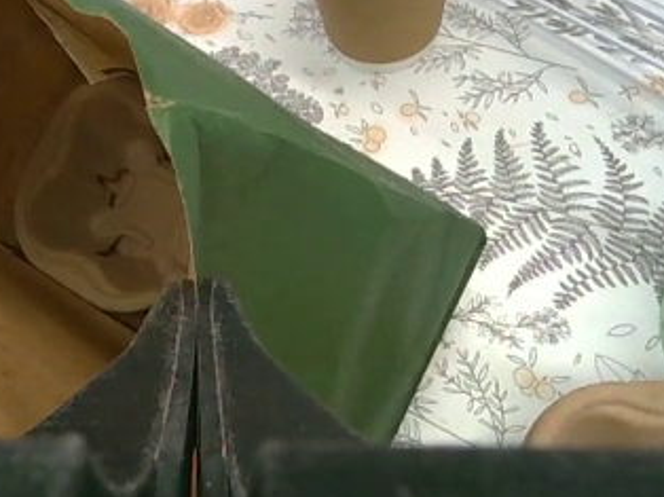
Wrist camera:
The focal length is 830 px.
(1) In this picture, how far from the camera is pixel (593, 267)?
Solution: Approx. 417 millimeters
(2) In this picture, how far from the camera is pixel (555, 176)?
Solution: Approx. 440 millimeters
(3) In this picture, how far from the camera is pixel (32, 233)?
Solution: Approx. 389 millimeters
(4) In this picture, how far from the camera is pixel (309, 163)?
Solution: Approx. 195 millimeters
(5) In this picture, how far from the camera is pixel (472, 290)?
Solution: Approx. 415 millimeters
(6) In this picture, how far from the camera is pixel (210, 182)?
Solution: Approx. 155 millimeters
